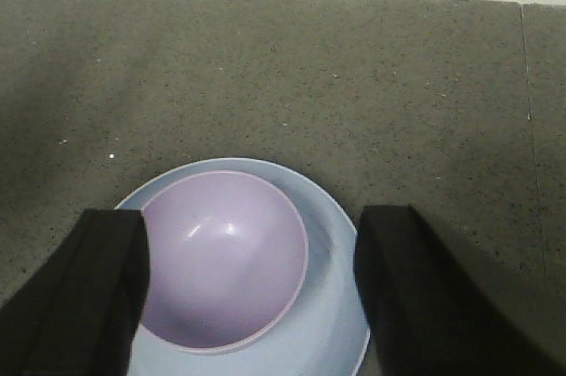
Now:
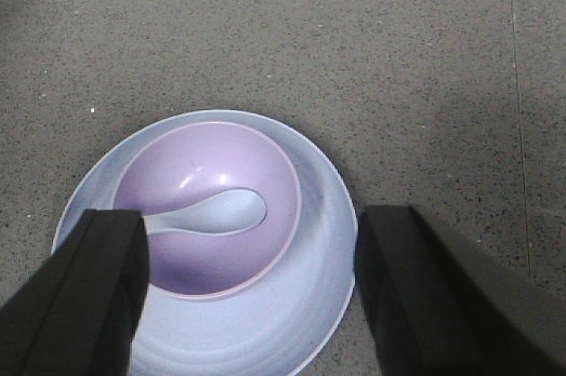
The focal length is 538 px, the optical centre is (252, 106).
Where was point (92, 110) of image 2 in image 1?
[111, 156]
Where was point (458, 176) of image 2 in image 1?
[474, 229]
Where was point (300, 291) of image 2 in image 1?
[315, 345]
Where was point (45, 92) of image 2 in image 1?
[66, 137]
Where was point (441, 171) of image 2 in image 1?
[457, 223]
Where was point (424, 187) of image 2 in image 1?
hidden
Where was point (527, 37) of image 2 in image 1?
[541, 89]
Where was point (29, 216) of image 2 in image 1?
hidden
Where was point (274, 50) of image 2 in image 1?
[289, 98]
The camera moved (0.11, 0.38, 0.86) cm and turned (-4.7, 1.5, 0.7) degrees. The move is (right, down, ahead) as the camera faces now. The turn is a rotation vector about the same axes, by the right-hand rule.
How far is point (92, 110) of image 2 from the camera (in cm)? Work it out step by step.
Same point in image 1: (111, 156)
Lens distortion: small
Corrected for the turn = (111, 156) rotated by (4.7, -1.5, -0.7) degrees = (97, 114)
Parallax in x = 97 - 92 = 5 px, too small to triangulate
Depth by eye: about 50.3 cm
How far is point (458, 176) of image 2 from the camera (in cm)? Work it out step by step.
Same point in image 1: (474, 229)
Lens distortion: small
Corrected for the turn = (474, 229) rotated by (4.7, -1.5, -0.7) degrees = (456, 180)
Parallax in y = 180 - 176 = 4 px, too small to triangulate
Depth by eye: about 42.5 cm
